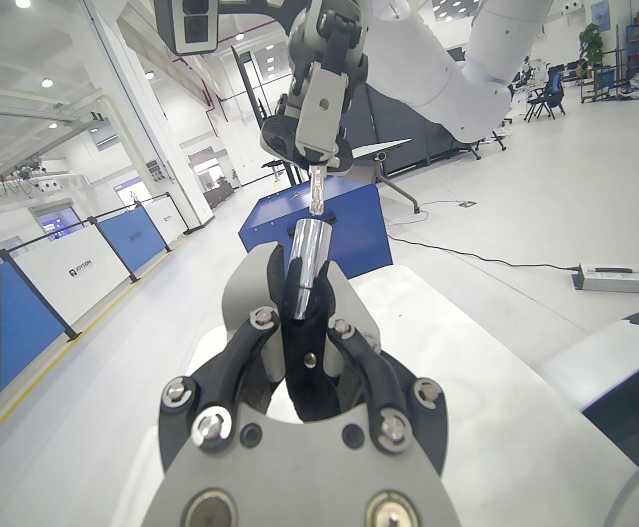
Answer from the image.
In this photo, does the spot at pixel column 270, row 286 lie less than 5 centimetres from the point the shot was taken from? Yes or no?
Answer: no
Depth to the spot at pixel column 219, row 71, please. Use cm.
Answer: I'd estimate 591.9 centimetres.
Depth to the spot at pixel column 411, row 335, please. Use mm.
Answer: Around 431 millimetres.
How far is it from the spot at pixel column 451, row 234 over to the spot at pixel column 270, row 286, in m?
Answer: ~2.197 metres
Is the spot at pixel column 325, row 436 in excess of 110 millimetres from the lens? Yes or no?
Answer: no
